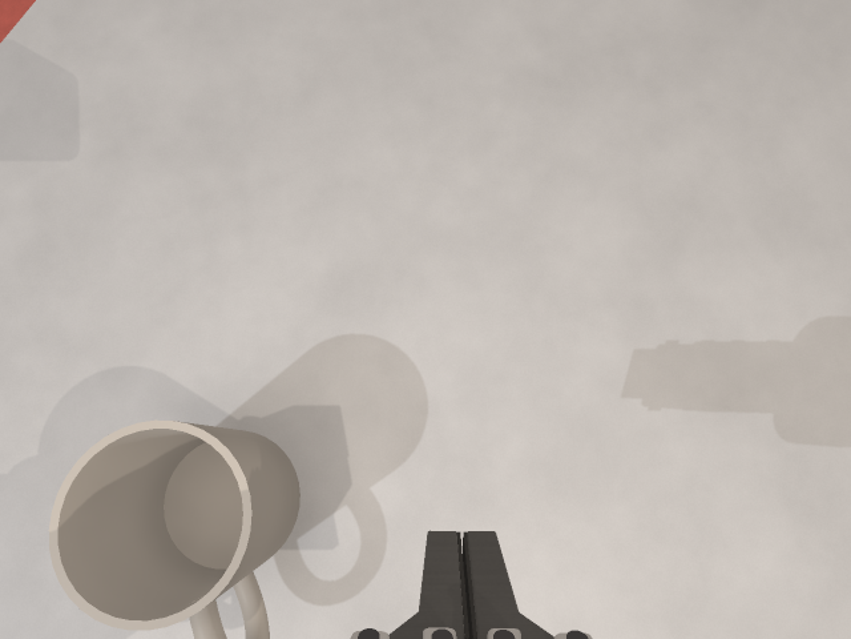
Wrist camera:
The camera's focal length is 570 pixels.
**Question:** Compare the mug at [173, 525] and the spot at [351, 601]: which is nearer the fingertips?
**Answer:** the spot at [351, 601]

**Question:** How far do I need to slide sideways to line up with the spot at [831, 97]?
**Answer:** right by 23.8 cm

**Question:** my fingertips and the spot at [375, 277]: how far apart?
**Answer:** 18.4 cm

